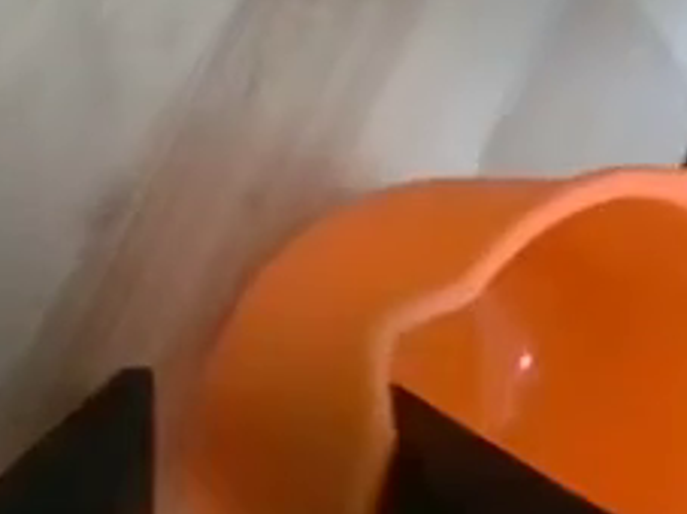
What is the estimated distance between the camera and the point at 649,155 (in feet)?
0.582

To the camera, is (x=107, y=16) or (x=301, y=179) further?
(x=301, y=179)

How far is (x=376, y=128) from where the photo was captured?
0.133 m

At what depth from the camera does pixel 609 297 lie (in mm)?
142

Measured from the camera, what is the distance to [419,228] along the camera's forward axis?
0.358ft

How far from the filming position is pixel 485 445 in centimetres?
8.9

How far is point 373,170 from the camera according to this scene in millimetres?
134

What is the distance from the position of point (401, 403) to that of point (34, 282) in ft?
0.131

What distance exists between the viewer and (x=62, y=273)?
0.104m

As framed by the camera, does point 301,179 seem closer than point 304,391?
No

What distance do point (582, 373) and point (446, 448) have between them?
0.067 meters

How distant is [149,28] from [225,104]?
1.4 centimetres

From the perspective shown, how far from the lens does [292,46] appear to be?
12.1cm

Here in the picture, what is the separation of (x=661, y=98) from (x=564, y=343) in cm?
5.3

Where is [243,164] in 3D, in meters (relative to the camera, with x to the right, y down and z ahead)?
(-0.012, -0.011, 0.119)

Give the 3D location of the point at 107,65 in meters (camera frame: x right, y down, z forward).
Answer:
(-0.026, -0.021, 0.104)

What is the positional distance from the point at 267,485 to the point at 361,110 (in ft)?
0.170

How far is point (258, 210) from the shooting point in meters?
0.122

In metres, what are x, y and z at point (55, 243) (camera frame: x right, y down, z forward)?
(-0.031, -0.001, 0.103)

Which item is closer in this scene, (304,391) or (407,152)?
(304,391)
